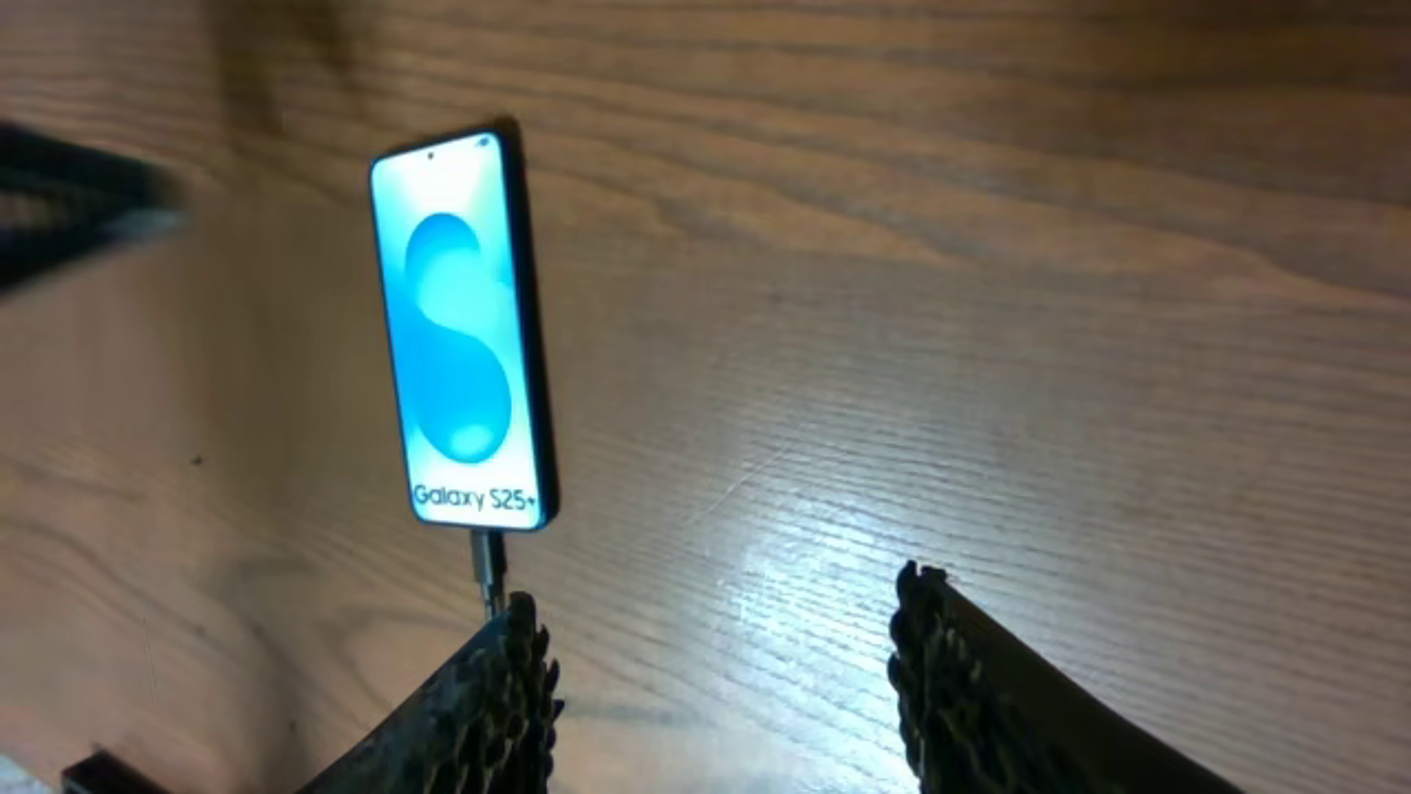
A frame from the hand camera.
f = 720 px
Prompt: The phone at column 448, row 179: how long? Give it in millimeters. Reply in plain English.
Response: Physically, the phone at column 448, row 179 is about 156 mm in length.

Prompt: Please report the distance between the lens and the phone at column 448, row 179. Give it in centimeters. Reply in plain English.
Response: The phone at column 448, row 179 lies at roughly 27.8 cm from the camera.

